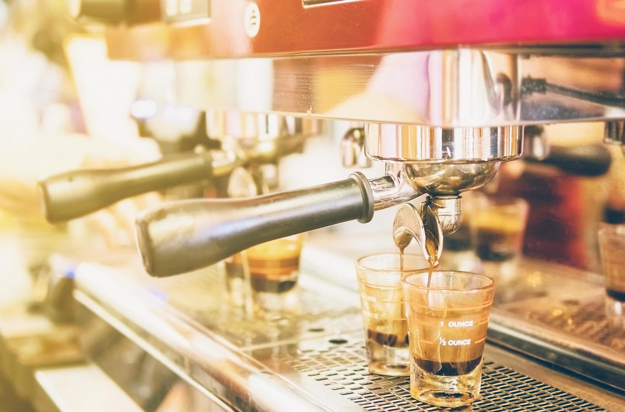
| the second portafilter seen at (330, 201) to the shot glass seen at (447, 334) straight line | 3.3 inches |
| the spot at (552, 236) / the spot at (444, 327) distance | 8.9 inches |
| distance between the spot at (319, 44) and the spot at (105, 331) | 13.1 inches |
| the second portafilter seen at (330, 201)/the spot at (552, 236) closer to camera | The second portafilter seen at (330, 201) |
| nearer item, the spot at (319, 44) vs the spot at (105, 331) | The spot at (319, 44) |
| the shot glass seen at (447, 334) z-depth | 21.0 inches |
